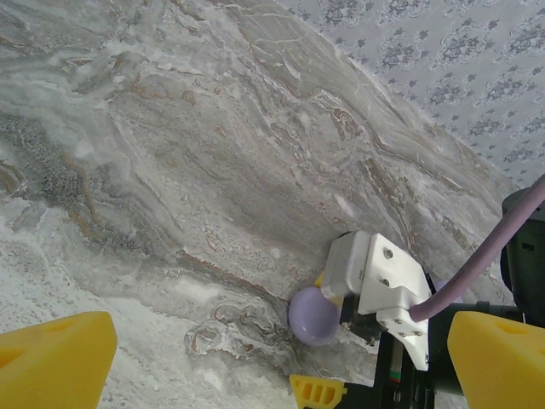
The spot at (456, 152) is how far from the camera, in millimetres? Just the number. 579
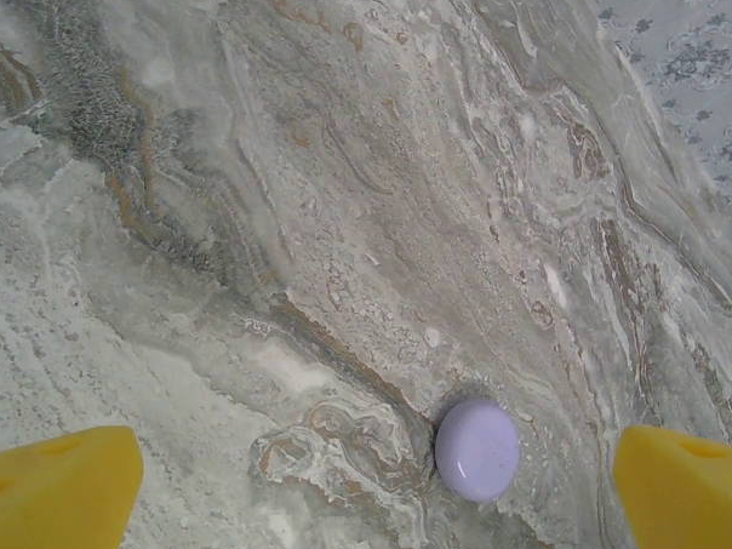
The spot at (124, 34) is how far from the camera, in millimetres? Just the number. 187
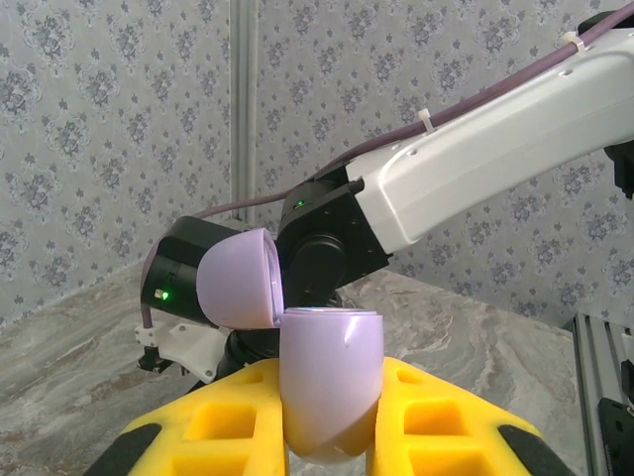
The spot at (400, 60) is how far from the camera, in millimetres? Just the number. 691
